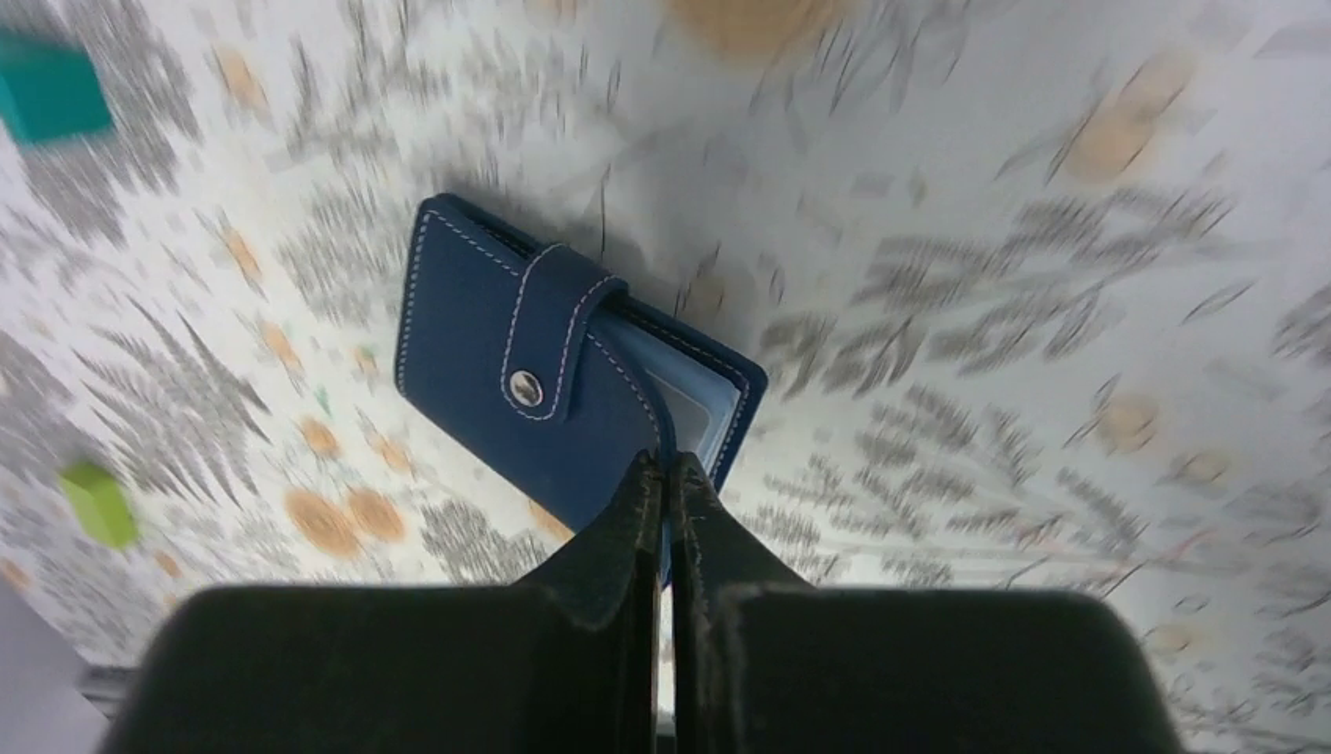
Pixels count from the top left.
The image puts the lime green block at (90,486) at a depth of 358 mm.
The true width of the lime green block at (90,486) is 29 mm.
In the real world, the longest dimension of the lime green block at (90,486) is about 54 mm.
